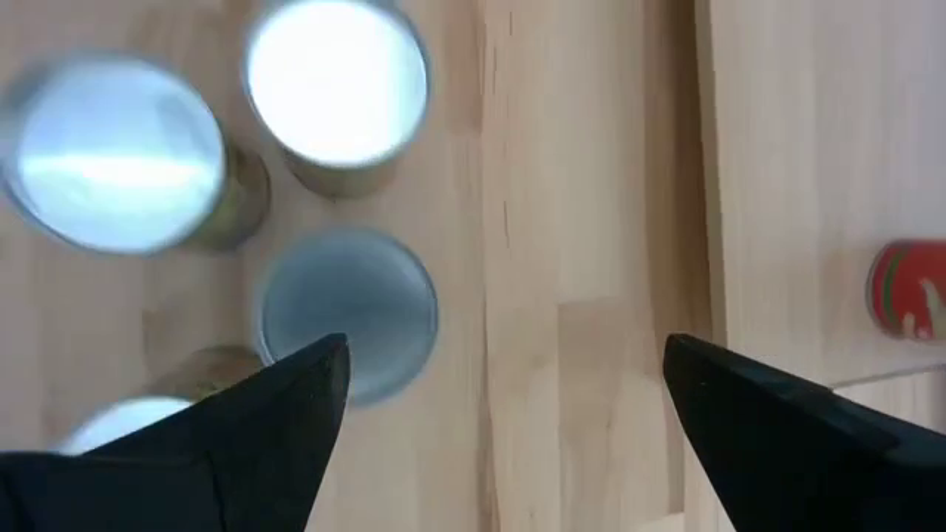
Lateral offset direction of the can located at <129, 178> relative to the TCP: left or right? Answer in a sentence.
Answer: With respect to the fingers, the can located at <129, 178> is located on the left.
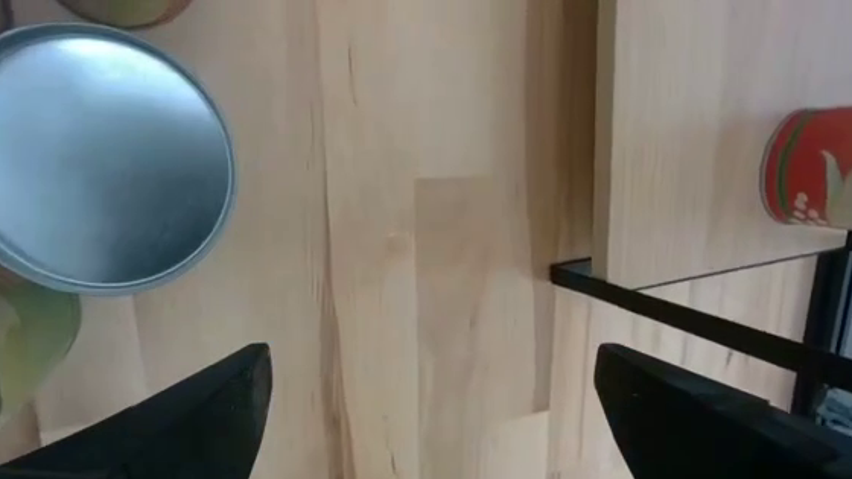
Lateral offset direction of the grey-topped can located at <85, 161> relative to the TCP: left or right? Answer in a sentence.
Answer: With respect to the fingers, the grey-topped can located at <85, 161> is located on the left.
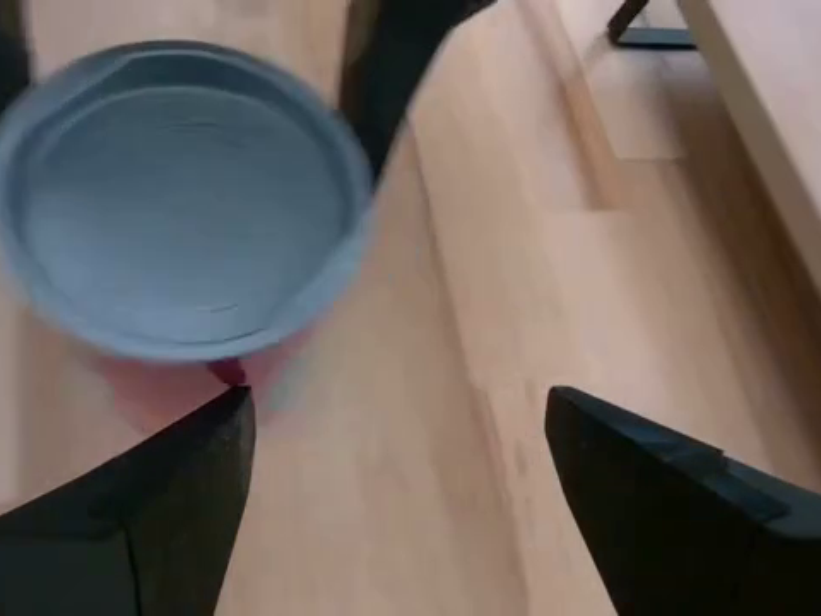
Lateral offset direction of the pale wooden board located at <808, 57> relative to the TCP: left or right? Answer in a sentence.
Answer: With respect to the fingers, the pale wooden board located at <808, 57> is located on the right.
